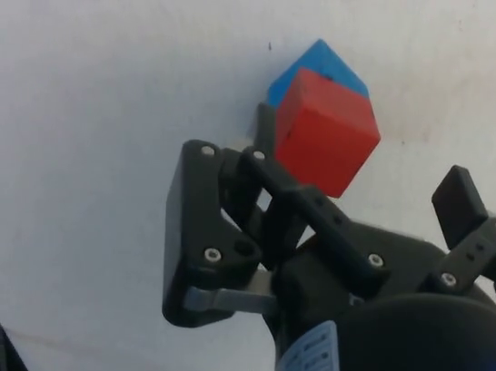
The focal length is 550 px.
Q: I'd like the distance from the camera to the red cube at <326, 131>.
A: 30.0 cm
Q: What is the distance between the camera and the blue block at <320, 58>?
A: 35.0 cm
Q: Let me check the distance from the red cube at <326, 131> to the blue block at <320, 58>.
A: 7.4 cm
